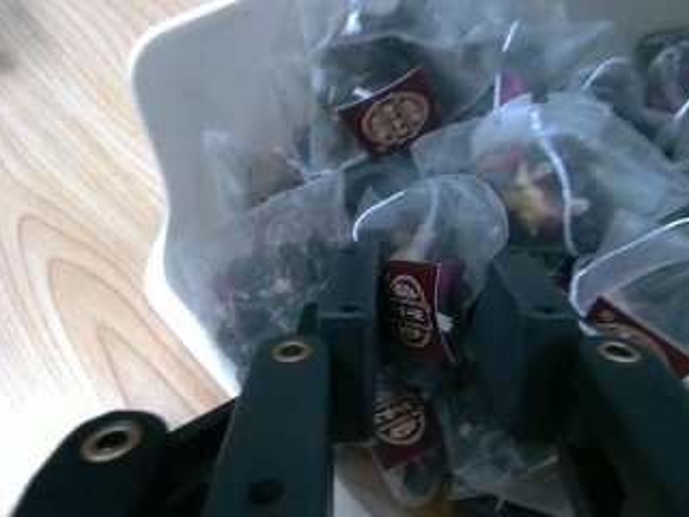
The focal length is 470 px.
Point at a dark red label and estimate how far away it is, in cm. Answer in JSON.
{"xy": [392, 117], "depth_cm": 10.4}
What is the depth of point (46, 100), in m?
0.238
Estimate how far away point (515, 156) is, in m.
0.109
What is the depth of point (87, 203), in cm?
20.5
